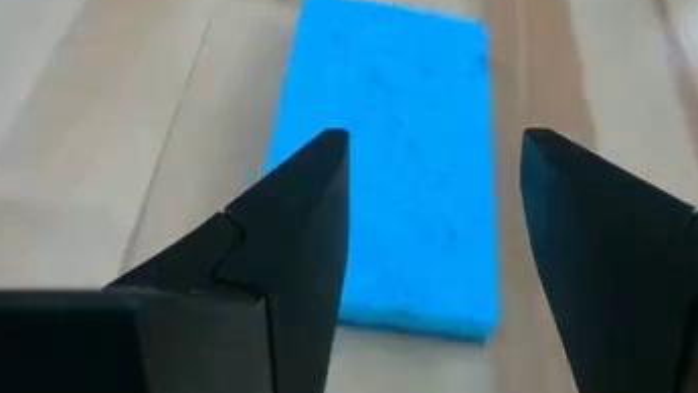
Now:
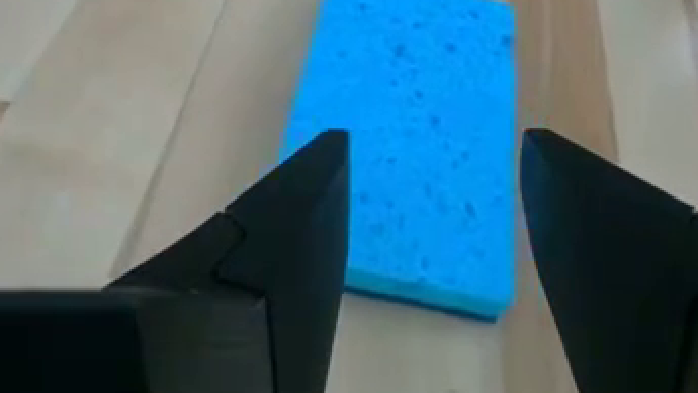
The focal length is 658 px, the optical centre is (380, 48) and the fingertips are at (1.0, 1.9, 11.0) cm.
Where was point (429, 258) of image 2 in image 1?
[416, 284]
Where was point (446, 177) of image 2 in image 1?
[428, 202]
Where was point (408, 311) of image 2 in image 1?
[396, 339]
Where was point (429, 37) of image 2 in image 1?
[404, 60]
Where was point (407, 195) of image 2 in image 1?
[392, 224]
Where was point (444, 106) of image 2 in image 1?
[422, 129]
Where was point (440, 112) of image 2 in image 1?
[419, 136]
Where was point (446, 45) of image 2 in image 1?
[421, 68]
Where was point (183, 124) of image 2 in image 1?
[162, 167]
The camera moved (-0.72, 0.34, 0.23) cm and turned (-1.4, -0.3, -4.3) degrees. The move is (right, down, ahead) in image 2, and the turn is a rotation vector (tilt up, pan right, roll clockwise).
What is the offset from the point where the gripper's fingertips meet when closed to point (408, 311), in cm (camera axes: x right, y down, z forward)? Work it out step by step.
Same point in image 1: (396, 339)
Lens distortion: small
Without the rotation = (396, 339) rotated by (1.4, 0.3, 4.3) degrees = (378, 321)
Parallax in x = 378 - 408 = -30 px
Pixels from centre = 378 - 380 = -2 px
Depth = (focal length * move right - pixels from centre * move ahead) / parallax = (658 * (-0.72) - (-2) * 0.23) / (-30) = (-473.76 - (-0.46)) / (-30) = -473.3 / (-30) = 15.8 cm
Right of the camera = (x - centre x) * depth / focal length = (408 - 380) * 15.8 / 658 = 0.7 cm
Down from the camera = (y - centre y) * depth / focal length = (311 - 48) * 15.8 / 658 = 6.3 cm
Offset = (right, down, depth) - fingertips = (0.7, 6.3, 15.8) - (1.0, 1.9, 11.0) = (-0.3, 4.4, 4.8) cm
Would the fingertips close on that exact spot? no
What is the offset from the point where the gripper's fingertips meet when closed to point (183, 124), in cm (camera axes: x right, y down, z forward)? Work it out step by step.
Same point in image 1: (162, 167)
Lens distortion: small
Without the rotation = (162, 167) rotated by (1.4, 0.3, 4.3) degrees = (159, 134)
Parallax in x = 159 - 183 = -24 px
Pixels from centre = 159 - 380 = -221 px
Depth = (focal length * move right - pixels from centre * move ahead) / parallax = (658 * (-0.72) - (-221) * 0.23) / (-24) = (-473.76 - (-50.83)) / (-24) = -422.93 / (-24) = 17.6 cm
Right of the camera = (x - centre x) * depth / focal length = (183 - 380) * 17.6 / 658 = -5.3 cm
Down from the camera = (y - centre y) * depth / focal length = (124 - 48) * 17.6 / 658 = 2.0 cm
Offset = (right, down, depth) - fingertips = (-5.3, 2.0, 17.6) - (1.0, 1.9, 11.0) = (-6.3, 0.1, 6.6) cm
Would the fingertips close on that exact spot? no
